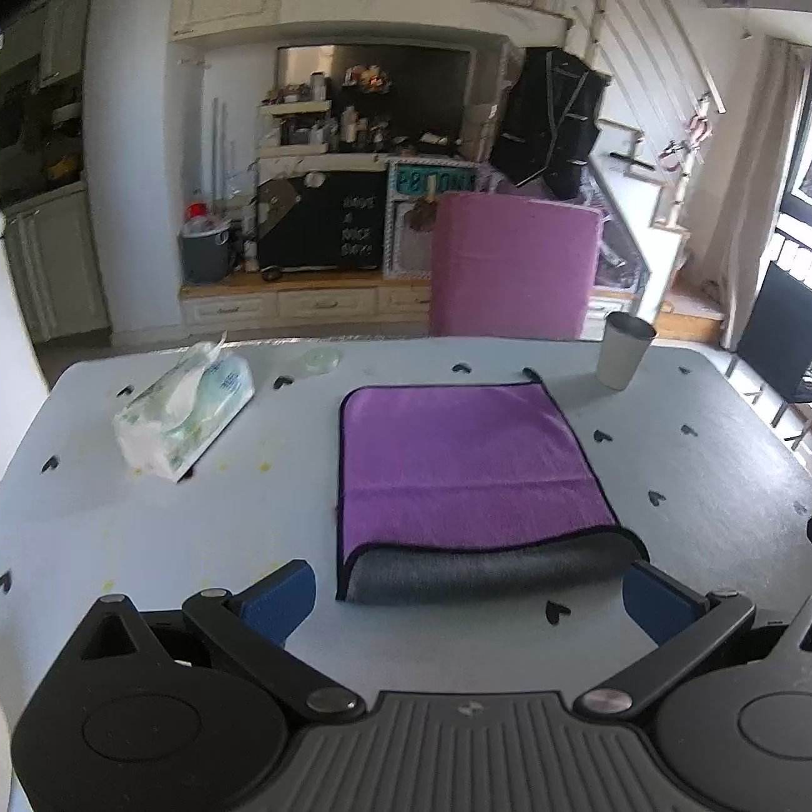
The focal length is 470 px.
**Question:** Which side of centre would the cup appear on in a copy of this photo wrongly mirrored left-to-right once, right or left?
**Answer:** left

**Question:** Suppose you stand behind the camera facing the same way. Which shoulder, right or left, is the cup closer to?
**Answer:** right

